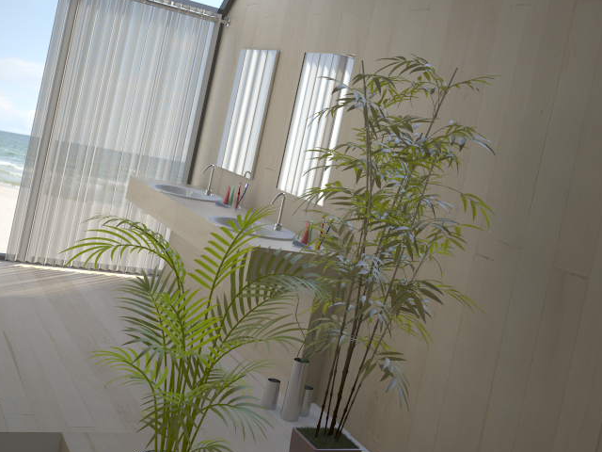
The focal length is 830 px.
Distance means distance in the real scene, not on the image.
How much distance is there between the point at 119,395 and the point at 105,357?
546 mm

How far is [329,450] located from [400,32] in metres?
2.11

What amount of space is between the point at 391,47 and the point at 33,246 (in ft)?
10.6

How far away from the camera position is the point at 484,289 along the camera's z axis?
3344mm

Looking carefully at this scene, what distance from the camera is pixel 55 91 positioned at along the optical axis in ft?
19.6

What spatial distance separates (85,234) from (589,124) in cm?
424

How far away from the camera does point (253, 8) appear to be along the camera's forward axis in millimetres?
5979

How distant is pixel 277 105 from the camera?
5364mm

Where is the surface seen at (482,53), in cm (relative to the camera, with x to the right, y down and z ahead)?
(79, -75, 354)

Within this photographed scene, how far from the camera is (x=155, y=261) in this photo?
656cm

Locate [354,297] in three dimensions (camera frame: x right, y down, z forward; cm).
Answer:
(27, 35, 423)

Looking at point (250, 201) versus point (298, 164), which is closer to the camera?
point (298, 164)

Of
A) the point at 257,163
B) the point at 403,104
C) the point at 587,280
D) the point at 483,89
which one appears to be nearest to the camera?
the point at 587,280

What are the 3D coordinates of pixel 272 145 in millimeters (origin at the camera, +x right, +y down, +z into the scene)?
(-184, -519, 5359)

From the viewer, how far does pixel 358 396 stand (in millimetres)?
4074

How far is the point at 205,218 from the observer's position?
473 centimetres

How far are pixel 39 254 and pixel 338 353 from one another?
363 centimetres

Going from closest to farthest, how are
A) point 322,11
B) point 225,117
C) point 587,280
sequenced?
point 587,280, point 322,11, point 225,117

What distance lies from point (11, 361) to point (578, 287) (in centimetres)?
272

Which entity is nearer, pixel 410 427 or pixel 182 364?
pixel 182 364

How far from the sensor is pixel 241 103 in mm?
5866

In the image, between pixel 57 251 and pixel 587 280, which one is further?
pixel 57 251

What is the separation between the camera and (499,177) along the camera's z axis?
11.0 feet
